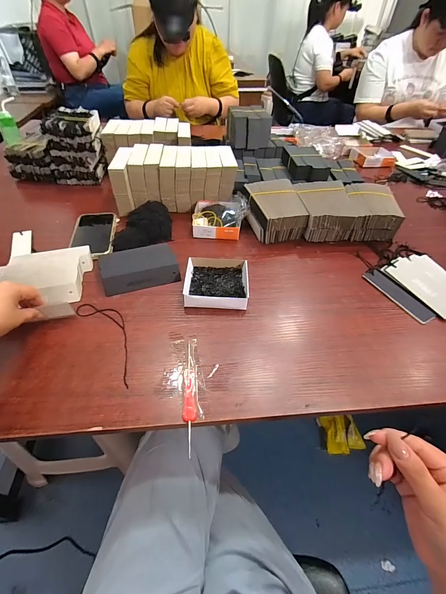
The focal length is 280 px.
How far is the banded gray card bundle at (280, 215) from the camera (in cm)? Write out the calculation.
Edge pixels: (248, 215), (309, 215)
Actual size ≈ 13.2 cm
Size in the image = 309 - 248 = 61 px
Depth = focal length · actual size / size in the image = 280 · 13.2 / 61 = 60.6 cm
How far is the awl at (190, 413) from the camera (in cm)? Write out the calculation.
Edge pixels: (190, 368), (189, 459)
Actual size ≈ 11.0 cm
Size in the image = √((190 - 189)² + (459 - 368)²) = 91 px
Depth = focal length · actual size / size in the image = 280 · 11.0 / 91 = 33.8 cm
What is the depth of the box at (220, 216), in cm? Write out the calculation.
Edge pixels: (192, 215), (246, 215)
Actual size ≈ 11.9 cm
Size in the image = 246 - 192 = 54 px
Depth = focal length · actual size / size in the image = 280 · 11.9 / 54 = 61.7 cm
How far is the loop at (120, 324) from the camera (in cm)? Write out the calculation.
Edge pixels: (75, 309), (128, 387)
Actual size ≈ 14.0 cm
Size in the image = √((128 - 75)² + (387 - 309)²) = 94 px
Depth = focal length · actual size / size in the image = 280 · 14.0 / 94 = 41.7 cm
